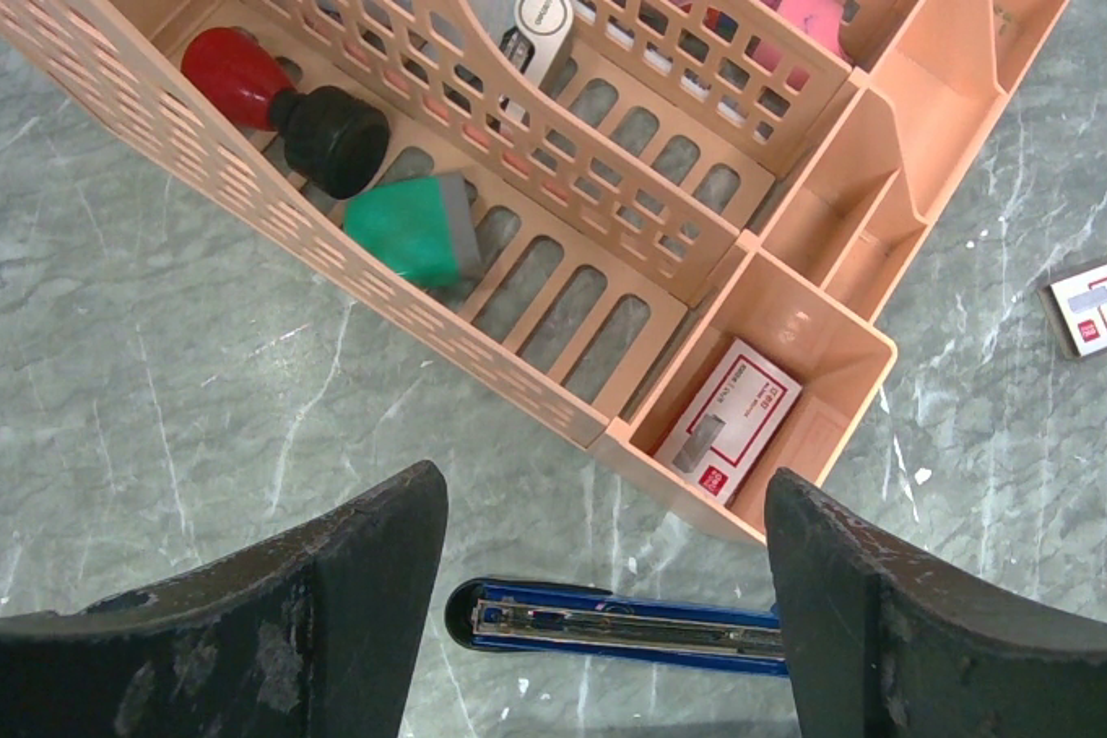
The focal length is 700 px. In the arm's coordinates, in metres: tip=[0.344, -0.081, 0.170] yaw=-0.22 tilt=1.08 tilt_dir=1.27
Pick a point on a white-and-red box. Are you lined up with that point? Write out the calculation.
White-and-red box: at (722, 431)
Where the gripper would land if it went straight down: (562, 502)
Gap right in the image: about 0.067 m
Gap up in the image: about 0.030 m
Image right, in the arm's axes = (cos(yaw), sin(yaw)) = (cos(-0.22), sin(-0.22)) = (0.976, -0.218)
Image up, in the arm's axes = (-sin(yaw), cos(yaw)) = (0.218, 0.976)
Move = gap right * image right + gap up * image up = 0.067 * (0.976, -0.218) + 0.030 * (0.218, 0.976) = (0.072, 0.015) m
New position = tip + move = (0.344, -0.081) + (0.072, 0.015) = (0.416, -0.066) m
Length of the move = sqrt(0.072^2 + 0.015^2) = 0.074 m
Lined up (within 0.02 m)? 0.074 >= 0.02, so no
